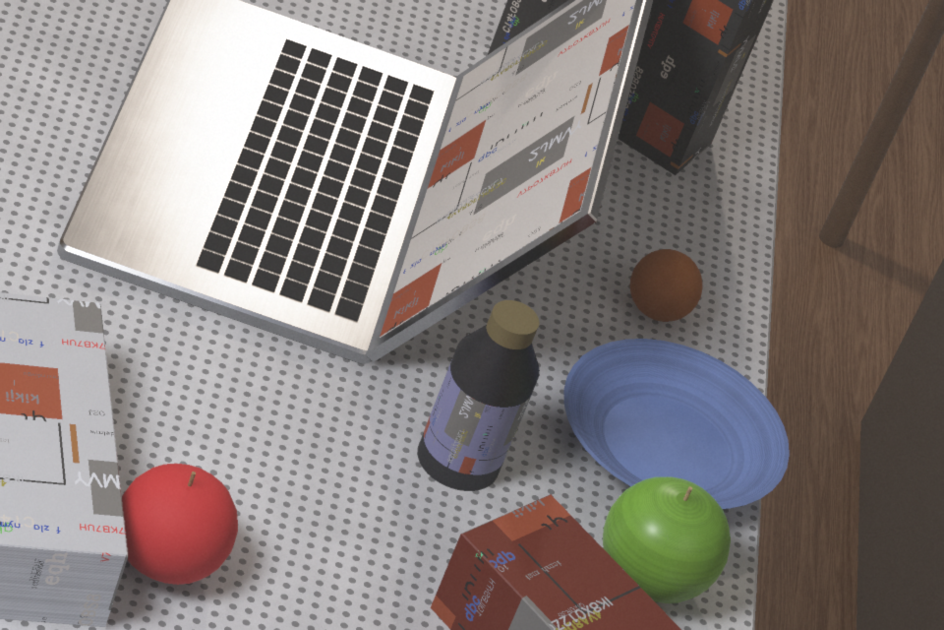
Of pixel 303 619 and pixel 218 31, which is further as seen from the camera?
pixel 218 31

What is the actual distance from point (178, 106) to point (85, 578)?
48.0 cm

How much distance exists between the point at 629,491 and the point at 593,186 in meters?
0.190

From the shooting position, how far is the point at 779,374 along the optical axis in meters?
3.613

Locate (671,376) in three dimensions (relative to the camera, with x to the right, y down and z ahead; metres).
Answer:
(0.132, 0.041, 2.326)

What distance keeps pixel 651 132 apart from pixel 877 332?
49.47 inches

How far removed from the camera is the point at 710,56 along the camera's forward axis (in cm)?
244.3

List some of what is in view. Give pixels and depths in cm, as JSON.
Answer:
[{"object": "bottle", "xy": [482, 400], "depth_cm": 215.5}, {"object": "ball", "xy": [666, 284], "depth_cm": 235.0}]

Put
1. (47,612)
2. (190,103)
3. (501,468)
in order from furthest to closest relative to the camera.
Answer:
(190,103) → (501,468) → (47,612)

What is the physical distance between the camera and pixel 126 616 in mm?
2047

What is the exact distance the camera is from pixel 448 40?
2.548m

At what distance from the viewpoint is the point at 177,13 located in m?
2.460

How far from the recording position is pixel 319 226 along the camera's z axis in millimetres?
2333

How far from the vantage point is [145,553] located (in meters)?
2.039

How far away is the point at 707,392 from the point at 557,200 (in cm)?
20.2

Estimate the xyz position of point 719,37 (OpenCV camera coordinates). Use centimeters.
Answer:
(17.1, -19.2, 243.1)

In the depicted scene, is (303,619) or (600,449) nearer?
(303,619)

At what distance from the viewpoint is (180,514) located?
80.04 inches
